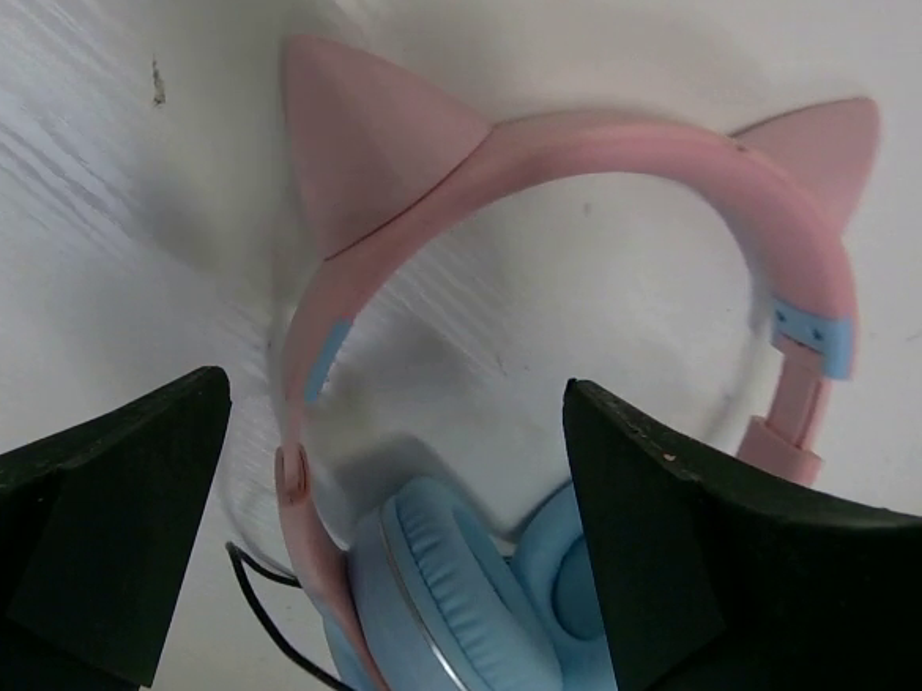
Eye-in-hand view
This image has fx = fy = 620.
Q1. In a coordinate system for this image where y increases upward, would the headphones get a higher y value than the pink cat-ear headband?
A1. No.

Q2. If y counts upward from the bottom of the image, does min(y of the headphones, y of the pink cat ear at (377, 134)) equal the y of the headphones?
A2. Yes.

